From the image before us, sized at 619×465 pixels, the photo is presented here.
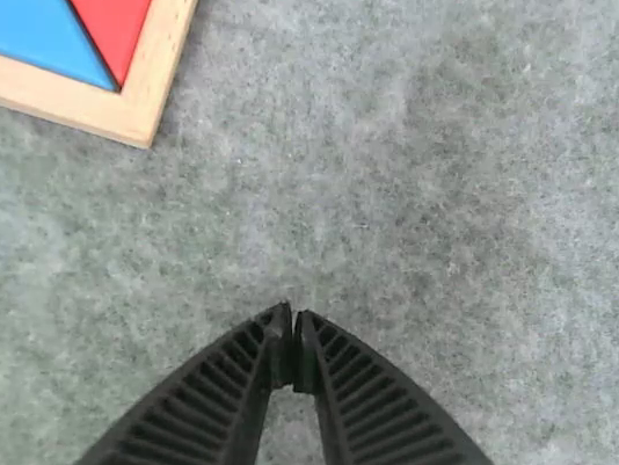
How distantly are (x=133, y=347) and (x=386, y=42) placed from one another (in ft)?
0.36

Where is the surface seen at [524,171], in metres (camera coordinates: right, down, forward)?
(0.067, -0.019, 0.161)

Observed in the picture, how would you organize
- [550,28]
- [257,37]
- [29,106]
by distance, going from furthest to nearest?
1. [550,28]
2. [257,37]
3. [29,106]

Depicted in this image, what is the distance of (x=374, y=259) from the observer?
14.7cm

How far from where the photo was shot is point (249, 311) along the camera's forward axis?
137mm

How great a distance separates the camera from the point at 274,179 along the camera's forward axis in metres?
0.14

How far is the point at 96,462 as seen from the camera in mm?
78

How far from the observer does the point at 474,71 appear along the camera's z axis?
0.16 meters

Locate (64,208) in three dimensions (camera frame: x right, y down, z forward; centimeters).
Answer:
(-5.9, -0.6, 13.0)

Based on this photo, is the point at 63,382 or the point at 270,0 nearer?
the point at 63,382

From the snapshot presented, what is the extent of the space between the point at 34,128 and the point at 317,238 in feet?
0.24

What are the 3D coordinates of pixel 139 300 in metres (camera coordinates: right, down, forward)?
(-0.042, 0.017, 0.132)

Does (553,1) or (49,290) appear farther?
(553,1)

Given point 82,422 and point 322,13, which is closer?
point 82,422

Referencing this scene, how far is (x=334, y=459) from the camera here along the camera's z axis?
3.56 inches

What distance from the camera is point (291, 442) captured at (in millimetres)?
136

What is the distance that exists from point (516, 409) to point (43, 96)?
0.497ft

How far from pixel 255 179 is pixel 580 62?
4.52 inches

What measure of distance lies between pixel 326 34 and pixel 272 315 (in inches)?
3.26

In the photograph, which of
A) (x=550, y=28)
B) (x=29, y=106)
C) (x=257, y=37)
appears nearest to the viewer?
(x=29, y=106)

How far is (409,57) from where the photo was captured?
0.510 feet

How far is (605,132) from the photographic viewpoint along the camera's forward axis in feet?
0.55

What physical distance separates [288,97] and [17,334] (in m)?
0.09
